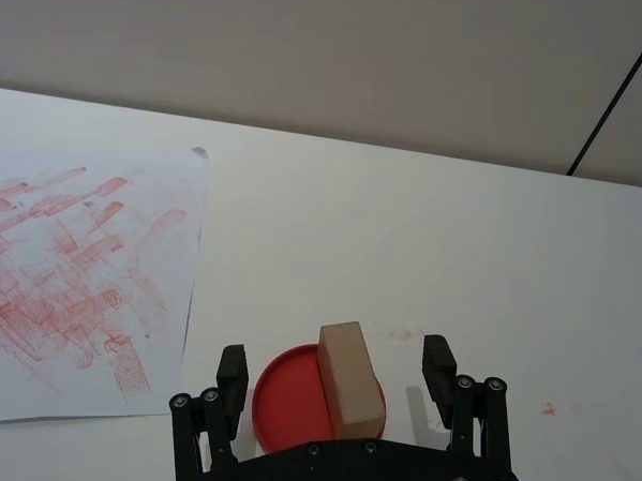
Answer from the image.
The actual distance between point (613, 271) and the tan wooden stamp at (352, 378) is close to 9 inches.
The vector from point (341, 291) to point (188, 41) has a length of 9 inches.
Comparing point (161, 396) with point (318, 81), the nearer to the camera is point (161, 396).
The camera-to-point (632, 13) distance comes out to 10 inches.
